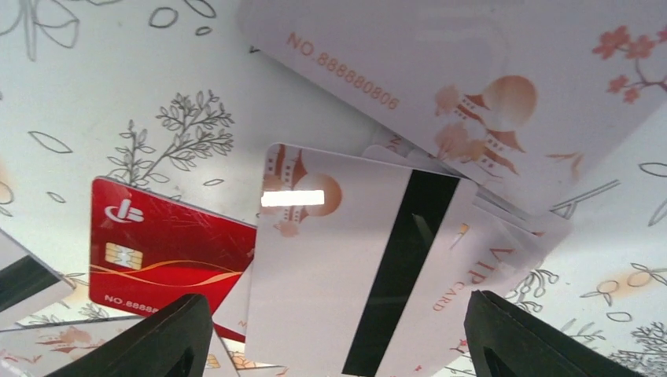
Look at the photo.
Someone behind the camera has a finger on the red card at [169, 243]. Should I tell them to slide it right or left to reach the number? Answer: Right
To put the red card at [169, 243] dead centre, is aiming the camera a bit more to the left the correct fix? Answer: Yes
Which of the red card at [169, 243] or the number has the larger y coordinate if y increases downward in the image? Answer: The red card
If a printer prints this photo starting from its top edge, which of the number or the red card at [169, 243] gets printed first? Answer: The number
